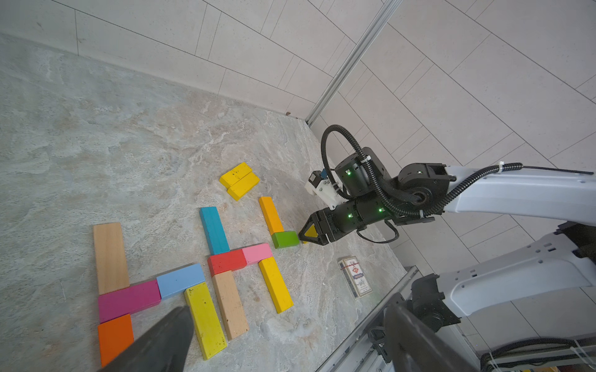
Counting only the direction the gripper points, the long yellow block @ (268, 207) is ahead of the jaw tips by 35.4 cm.
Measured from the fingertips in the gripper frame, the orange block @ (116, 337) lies 19.0 cm to the left, 14.6 cm down and 7.6 cm forward.
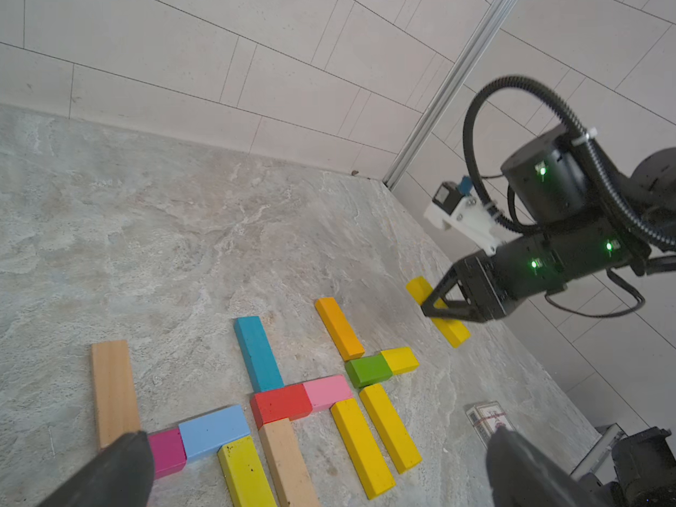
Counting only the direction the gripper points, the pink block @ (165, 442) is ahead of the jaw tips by 13.3 cm.
